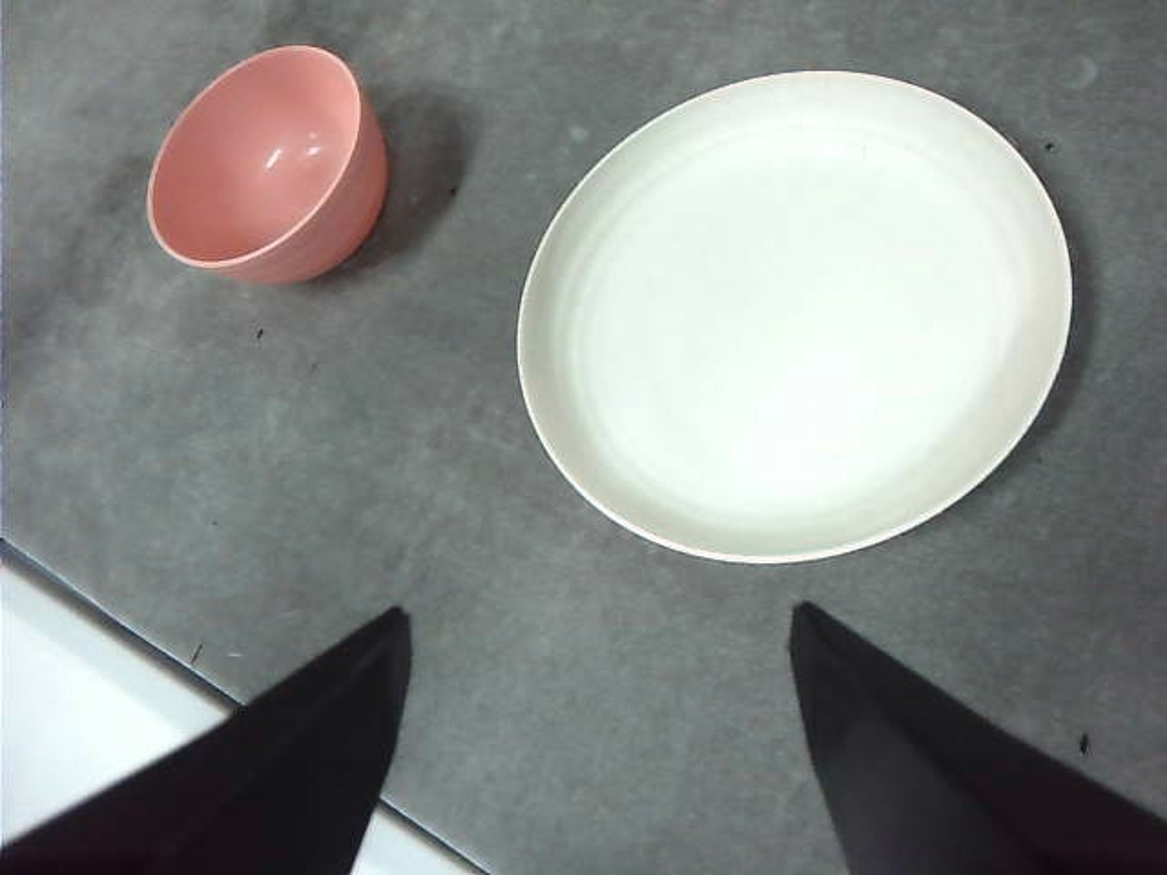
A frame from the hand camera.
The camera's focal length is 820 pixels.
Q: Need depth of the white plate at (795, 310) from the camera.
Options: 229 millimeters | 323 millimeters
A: 323 millimeters
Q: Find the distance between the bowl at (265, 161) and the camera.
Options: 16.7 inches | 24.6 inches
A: 16.7 inches
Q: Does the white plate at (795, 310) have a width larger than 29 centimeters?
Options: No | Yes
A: No
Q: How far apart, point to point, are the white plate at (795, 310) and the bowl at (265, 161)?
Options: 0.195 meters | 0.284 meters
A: 0.284 meters
